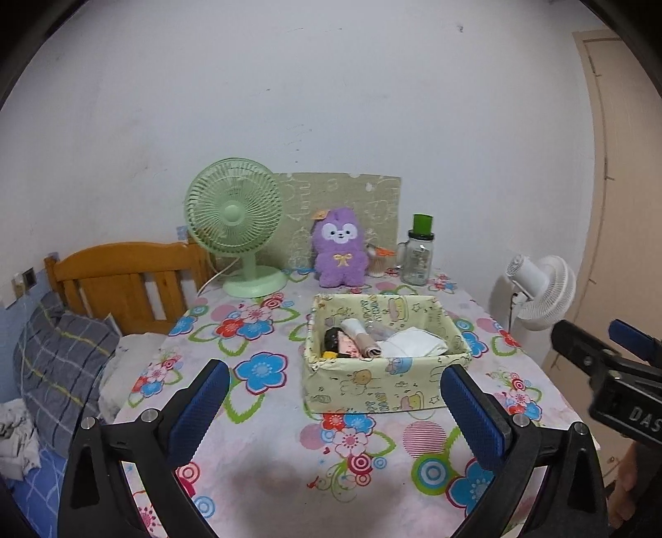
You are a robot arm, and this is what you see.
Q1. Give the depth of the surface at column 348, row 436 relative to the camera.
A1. 0.265 meters

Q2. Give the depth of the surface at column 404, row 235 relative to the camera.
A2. 0.748 meters

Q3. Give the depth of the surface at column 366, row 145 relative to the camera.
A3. 0.626 meters

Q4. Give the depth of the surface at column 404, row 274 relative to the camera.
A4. 0.679 meters

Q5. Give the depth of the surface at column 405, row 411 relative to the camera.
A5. 0.300 meters

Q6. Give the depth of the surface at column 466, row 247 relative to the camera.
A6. 0.780 meters

